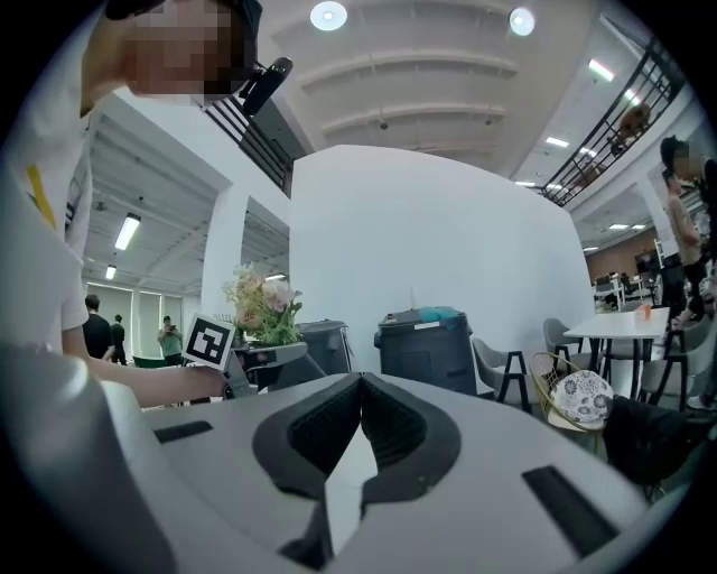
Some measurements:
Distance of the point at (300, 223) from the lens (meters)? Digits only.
2.03
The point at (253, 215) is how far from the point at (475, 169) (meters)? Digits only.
2.80
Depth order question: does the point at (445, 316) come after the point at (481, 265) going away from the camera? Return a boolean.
False
